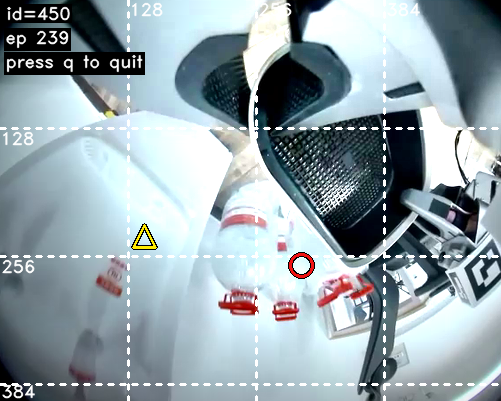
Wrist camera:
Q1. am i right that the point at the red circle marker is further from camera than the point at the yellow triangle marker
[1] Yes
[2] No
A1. 1

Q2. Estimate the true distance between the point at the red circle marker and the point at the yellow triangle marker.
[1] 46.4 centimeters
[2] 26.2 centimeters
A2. 1

